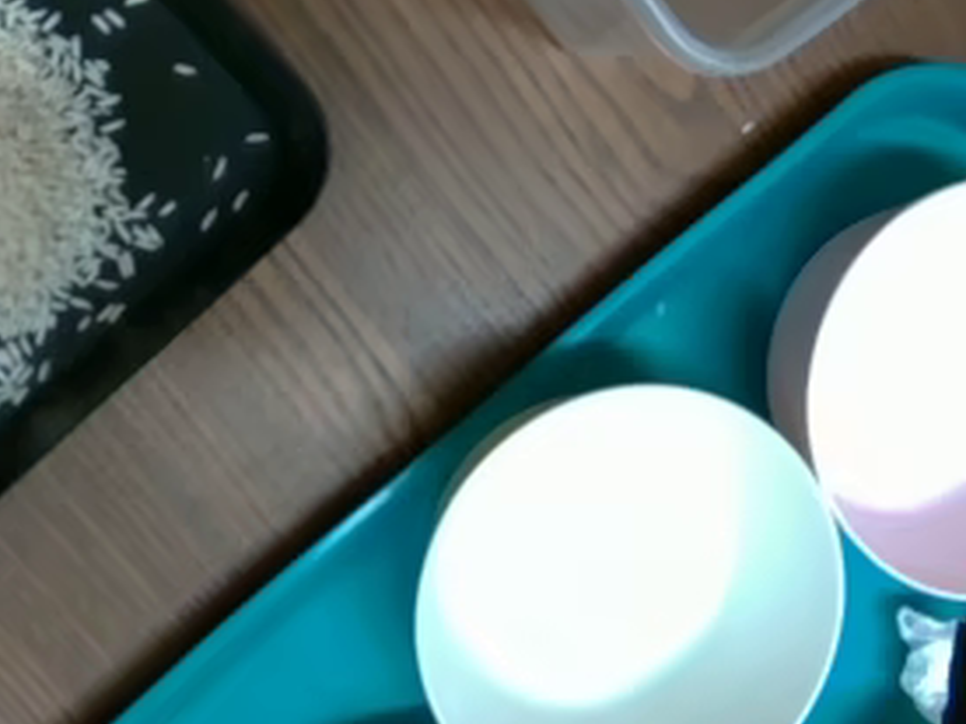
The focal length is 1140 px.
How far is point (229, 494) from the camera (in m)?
0.327
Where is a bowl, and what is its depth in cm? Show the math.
Position in the image: (631, 585)
Opposite edges: (418, 603), (841, 603)
Apparent size = 841 - 418 = 423 px
True size ≈ 11.7 cm
Distance = focal length * true size / apparent size = 1140 * 11.7 / 423 = 31.5 cm
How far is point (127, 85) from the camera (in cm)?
31.0
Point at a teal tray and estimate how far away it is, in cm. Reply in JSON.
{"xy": [288, 697], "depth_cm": 33.2}
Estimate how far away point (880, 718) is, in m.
0.367
